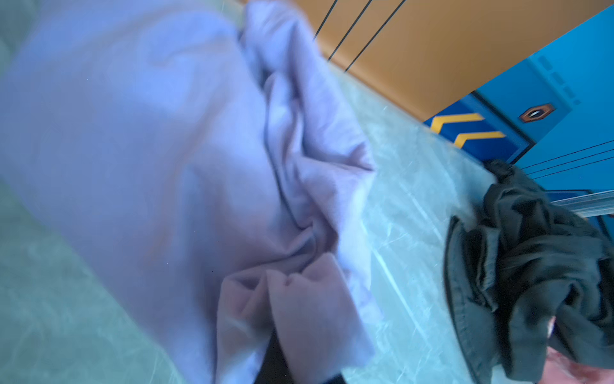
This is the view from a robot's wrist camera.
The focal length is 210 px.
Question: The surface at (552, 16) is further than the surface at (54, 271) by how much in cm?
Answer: 14

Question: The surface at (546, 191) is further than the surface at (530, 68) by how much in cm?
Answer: 28

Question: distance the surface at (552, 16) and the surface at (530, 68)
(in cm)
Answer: 8

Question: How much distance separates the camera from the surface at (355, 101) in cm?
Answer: 32

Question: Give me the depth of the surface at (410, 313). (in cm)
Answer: 26

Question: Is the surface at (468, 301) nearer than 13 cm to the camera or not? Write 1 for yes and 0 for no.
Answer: 0

